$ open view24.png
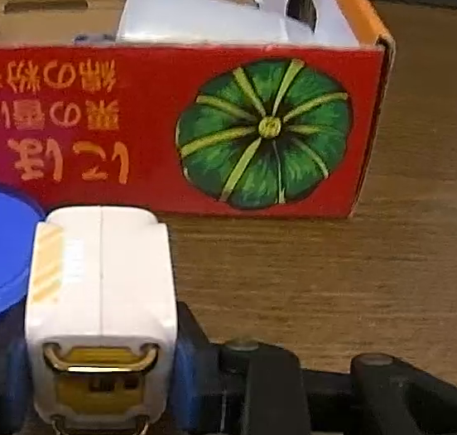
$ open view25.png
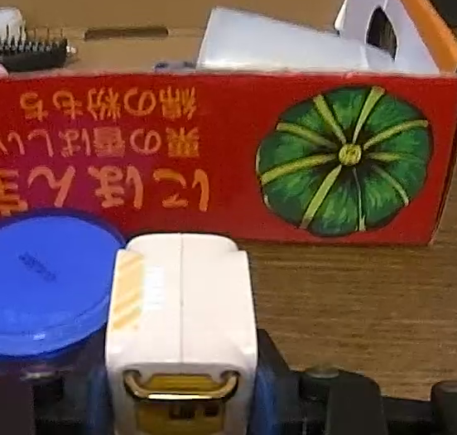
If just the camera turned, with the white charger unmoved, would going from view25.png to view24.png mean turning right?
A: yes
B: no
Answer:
A: yes
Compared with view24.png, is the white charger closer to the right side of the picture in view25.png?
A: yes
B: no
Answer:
A: yes
